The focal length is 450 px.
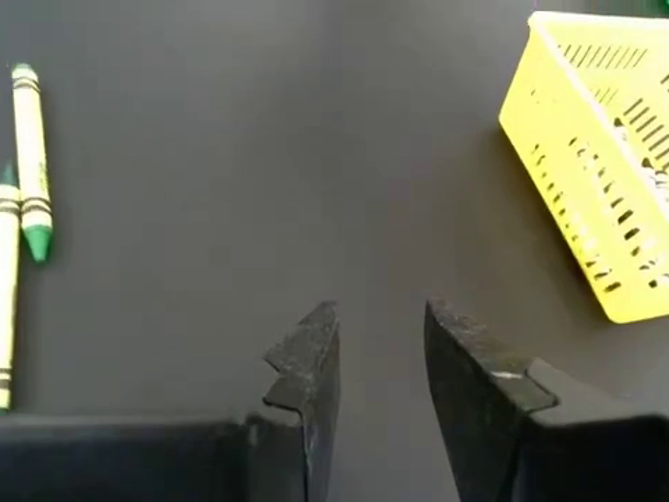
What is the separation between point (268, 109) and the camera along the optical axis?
22.4cm

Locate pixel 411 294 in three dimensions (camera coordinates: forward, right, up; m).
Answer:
(0.191, 0.033, -0.018)

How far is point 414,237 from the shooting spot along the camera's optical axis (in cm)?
20.6

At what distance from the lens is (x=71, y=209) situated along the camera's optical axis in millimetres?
175

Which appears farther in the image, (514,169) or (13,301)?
(514,169)

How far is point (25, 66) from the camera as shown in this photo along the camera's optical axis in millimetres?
190

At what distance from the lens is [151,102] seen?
0.687 ft

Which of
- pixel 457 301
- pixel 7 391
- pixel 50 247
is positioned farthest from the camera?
pixel 457 301

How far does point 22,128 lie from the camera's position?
0.577ft

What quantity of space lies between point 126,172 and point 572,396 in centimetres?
18.1

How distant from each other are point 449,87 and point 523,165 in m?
0.064

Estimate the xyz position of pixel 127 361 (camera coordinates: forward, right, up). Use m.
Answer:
(0.154, -0.069, -0.037)

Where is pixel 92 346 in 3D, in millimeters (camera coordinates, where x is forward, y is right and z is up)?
(154, -81, -32)

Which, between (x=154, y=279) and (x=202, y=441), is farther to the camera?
(x=154, y=279)

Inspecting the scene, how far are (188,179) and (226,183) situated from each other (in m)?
0.016

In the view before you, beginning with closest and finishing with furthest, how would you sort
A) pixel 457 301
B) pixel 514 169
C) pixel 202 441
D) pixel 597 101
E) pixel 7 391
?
pixel 202 441 < pixel 7 391 < pixel 457 301 < pixel 514 169 < pixel 597 101

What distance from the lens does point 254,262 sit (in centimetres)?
18.2

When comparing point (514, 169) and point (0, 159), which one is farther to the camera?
point (514, 169)

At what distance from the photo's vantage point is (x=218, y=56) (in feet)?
0.769

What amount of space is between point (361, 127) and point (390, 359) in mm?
119

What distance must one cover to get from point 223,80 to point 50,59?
0.077m

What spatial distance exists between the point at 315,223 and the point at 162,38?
129 millimetres

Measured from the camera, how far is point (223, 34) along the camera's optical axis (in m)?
0.244
